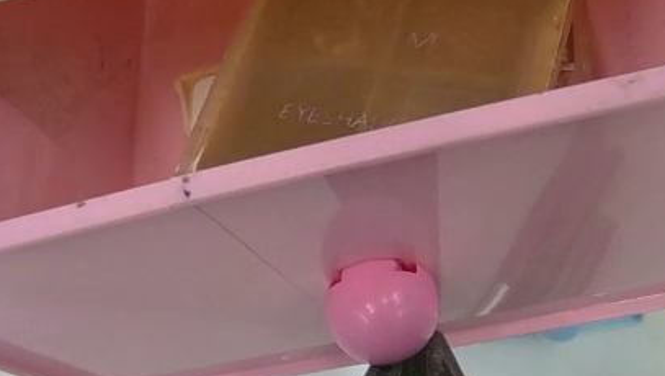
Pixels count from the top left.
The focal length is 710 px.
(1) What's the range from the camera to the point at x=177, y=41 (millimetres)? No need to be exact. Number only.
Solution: 218
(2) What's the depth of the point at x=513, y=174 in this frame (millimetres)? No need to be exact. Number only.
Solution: 100
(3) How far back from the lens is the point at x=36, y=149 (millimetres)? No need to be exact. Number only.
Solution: 167
